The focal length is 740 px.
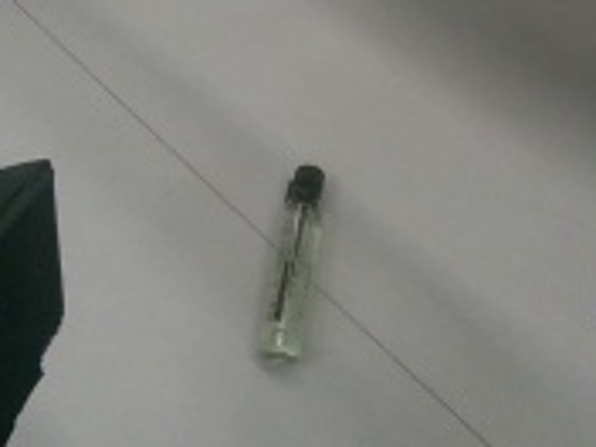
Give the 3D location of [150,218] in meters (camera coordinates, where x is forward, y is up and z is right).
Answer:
(0.200, 0.002, -0.040)

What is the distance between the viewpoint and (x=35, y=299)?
0.283 feet

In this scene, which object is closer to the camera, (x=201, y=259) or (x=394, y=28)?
(x=201, y=259)

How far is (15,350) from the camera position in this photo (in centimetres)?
8.1

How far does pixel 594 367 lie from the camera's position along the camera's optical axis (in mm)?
175

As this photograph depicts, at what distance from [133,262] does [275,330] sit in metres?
0.045

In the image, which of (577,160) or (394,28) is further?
(394,28)

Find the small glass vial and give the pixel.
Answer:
(292,265)

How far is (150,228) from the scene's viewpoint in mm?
198

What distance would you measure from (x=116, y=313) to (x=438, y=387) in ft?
0.265

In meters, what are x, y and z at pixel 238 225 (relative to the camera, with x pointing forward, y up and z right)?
(0.198, 0.000, -0.016)

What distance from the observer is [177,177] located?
0.673ft

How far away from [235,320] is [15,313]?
0.107 m

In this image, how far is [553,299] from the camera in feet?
0.600

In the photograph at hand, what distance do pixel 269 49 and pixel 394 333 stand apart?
3.83 inches

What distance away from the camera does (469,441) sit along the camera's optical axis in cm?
16.9

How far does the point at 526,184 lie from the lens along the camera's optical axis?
0.198 meters

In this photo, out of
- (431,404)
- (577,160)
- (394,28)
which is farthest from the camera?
(394,28)
